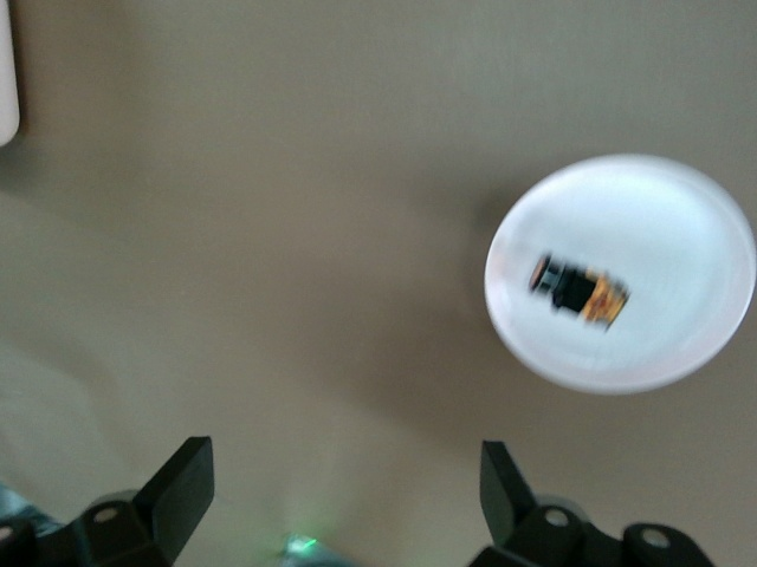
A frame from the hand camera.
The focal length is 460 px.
1. The distance from the gripper fingertips to the plate at (645, 245) is what?
approx. 28.6cm
